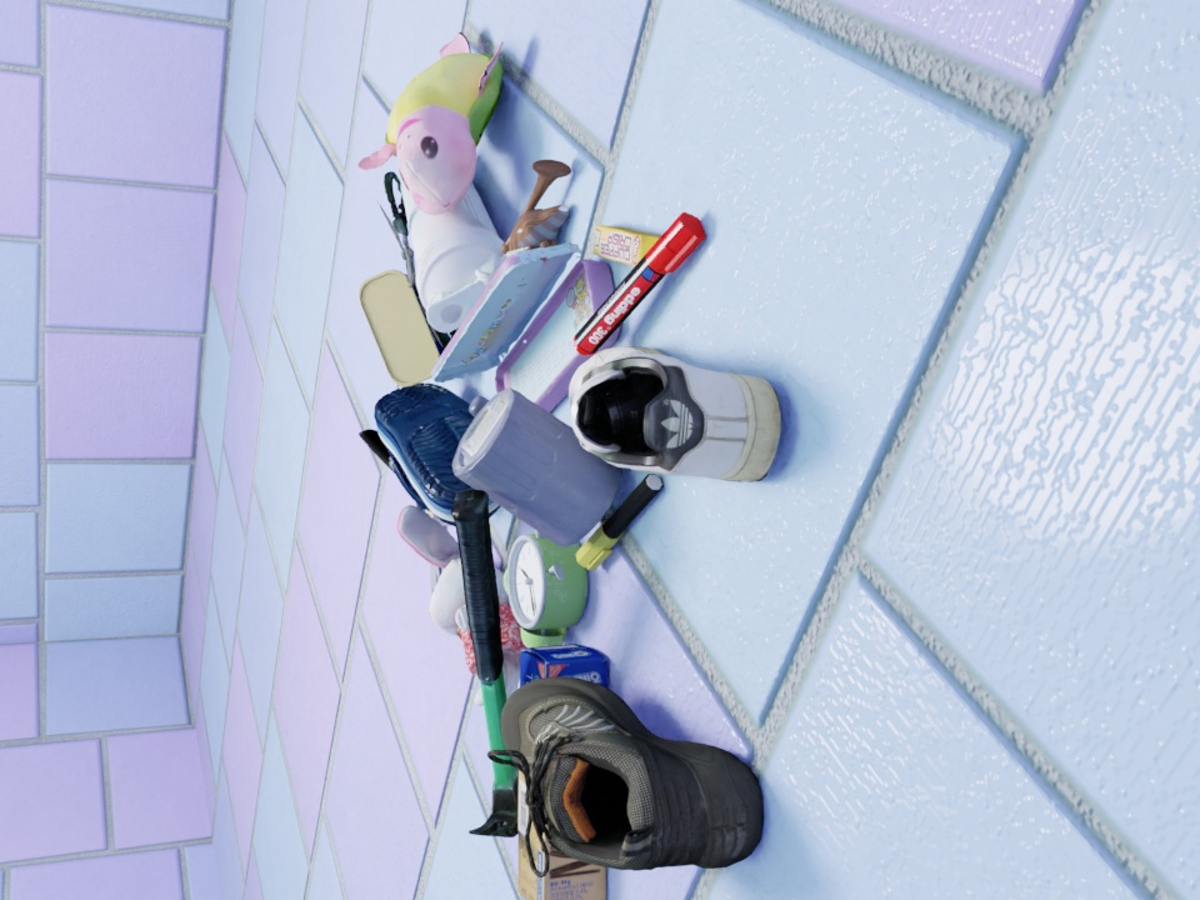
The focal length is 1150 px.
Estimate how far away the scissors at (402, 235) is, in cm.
118.5
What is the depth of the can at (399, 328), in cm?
119.9
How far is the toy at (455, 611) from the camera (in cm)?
106.2
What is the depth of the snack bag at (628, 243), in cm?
86.2
